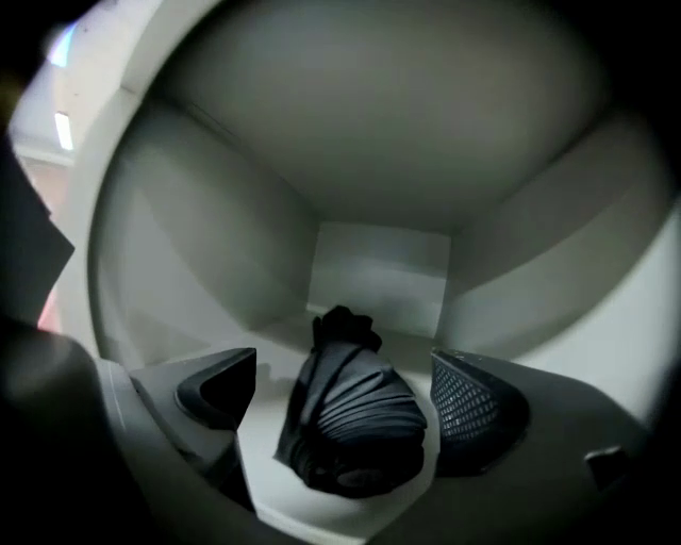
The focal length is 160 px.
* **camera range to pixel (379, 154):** 154 millimetres
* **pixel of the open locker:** (378, 267)
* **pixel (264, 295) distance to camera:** 267 millimetres
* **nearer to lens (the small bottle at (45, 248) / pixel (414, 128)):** no small bottle in this image
